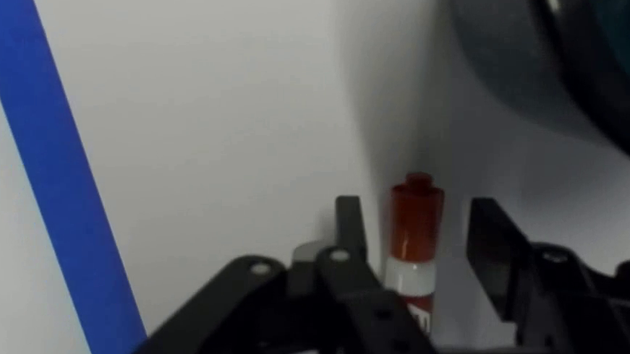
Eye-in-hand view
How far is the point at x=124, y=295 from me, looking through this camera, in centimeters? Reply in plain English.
About 19.9 cm from the camera.
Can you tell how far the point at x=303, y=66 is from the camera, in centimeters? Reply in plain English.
Estimated at 17.9 cm.
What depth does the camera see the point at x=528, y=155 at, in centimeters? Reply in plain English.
Roughly 18.0 cm.
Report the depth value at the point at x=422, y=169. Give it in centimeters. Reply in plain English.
Somewhere near 18.3 cm.
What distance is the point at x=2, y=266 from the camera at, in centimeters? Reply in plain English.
I'd say 20.0 cm.
